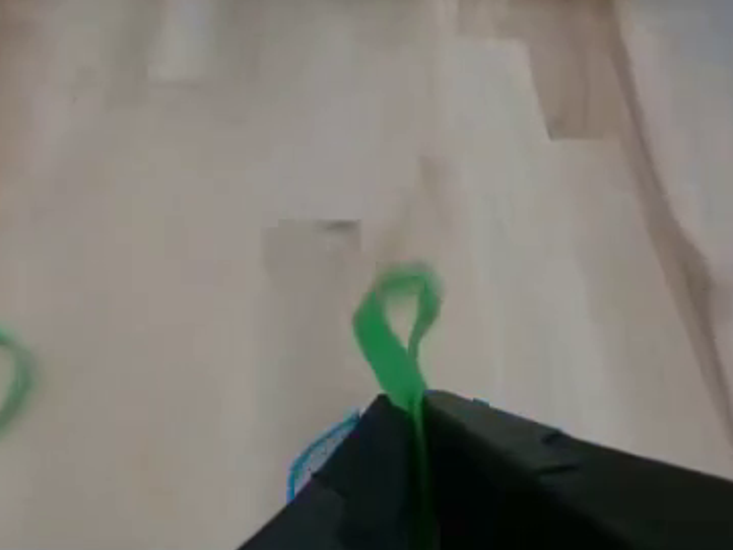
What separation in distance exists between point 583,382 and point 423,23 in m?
0.196

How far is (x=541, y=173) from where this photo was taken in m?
0.290

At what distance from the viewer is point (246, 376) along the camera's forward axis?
228 mm

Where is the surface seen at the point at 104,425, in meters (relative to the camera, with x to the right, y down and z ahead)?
(-0.087, 0.050, 0.213)

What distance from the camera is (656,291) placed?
0.870ft

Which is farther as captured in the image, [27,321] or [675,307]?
[675,307]

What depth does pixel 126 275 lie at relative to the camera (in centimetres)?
24.3

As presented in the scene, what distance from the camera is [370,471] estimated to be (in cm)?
7.6

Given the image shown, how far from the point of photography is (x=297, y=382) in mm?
228

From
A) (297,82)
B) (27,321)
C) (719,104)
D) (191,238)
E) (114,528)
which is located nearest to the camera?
(114,528)

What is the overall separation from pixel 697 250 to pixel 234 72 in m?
0.216

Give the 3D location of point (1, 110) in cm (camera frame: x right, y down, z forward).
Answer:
(-15.5, -7.0, 27.6)

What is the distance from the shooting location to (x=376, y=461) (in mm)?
78

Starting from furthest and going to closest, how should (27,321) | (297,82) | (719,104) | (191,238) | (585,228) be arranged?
(719,104)
(297,82)
(585,228)
(191,238)
(27,321)

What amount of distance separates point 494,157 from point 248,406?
0.153 m

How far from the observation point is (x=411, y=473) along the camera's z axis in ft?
0.273

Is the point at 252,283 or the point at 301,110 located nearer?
the point at 252,283

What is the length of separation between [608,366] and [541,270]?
0.148 ft

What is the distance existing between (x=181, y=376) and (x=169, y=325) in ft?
0.067

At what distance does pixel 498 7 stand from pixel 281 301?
20.6 centimetres

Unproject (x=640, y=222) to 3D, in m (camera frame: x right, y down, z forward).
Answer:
(0.116, -0.022, 0.283)

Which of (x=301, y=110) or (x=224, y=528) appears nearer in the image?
(x=224, y=528)

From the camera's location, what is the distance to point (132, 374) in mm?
223
